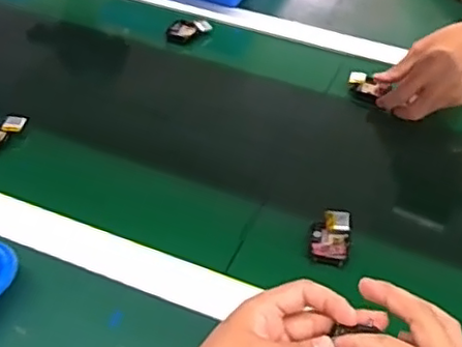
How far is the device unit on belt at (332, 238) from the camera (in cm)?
59.0
